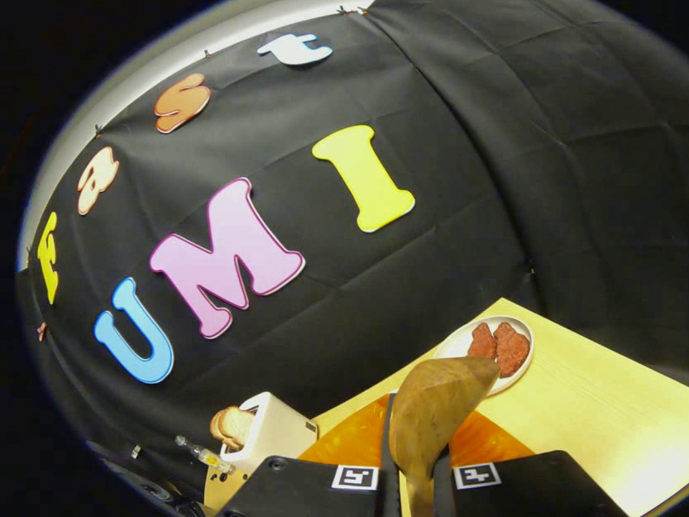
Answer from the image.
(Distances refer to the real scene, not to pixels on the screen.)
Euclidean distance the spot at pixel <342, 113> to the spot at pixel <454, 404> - 76 centimeters
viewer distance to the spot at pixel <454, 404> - 7 centimeters
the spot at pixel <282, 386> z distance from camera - 62 centimeters
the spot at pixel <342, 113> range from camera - 63 centimeters
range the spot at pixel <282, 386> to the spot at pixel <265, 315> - 23 centimeters
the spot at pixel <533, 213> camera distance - 62 centimeters
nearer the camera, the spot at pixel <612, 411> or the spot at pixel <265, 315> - The spot at pixel <612, 411>
